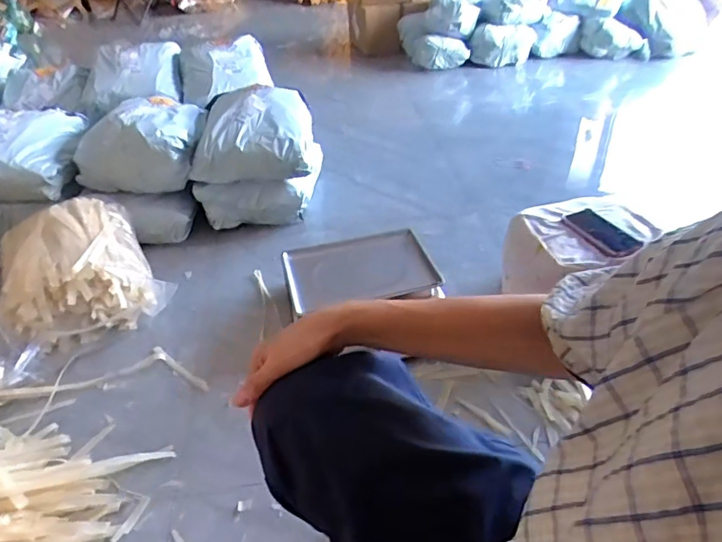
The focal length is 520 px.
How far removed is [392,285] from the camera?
113.6 centimetres

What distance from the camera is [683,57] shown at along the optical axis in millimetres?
2363

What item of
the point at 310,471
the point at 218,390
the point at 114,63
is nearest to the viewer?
the point at 310,471

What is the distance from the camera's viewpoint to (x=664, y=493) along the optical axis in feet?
0.734

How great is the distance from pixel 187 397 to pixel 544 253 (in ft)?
2.531

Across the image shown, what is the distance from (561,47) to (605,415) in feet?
8.234

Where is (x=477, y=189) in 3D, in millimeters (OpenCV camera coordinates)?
(364, -255, 1614)

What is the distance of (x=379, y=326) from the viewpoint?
0.482m

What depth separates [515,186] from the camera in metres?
1.659

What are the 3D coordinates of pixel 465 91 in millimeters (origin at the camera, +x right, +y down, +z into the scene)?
(475, -821, 2356)

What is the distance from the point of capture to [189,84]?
69.86 inches

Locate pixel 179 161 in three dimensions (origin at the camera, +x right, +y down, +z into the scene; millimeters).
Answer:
(-495, -299, 1408)

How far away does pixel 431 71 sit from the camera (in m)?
2.497

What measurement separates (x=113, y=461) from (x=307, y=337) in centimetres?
63.9

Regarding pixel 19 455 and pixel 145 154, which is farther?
pixel 145 154

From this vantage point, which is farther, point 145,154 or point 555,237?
point 145,154

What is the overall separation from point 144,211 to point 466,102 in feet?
5.031

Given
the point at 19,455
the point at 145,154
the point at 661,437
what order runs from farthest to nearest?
the point at 145,154 → the point at 19,455 → the point at 661,437

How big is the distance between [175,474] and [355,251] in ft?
2.012

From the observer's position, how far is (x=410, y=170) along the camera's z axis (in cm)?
185.9

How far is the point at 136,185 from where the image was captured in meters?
1.443

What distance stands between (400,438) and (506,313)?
149 mm
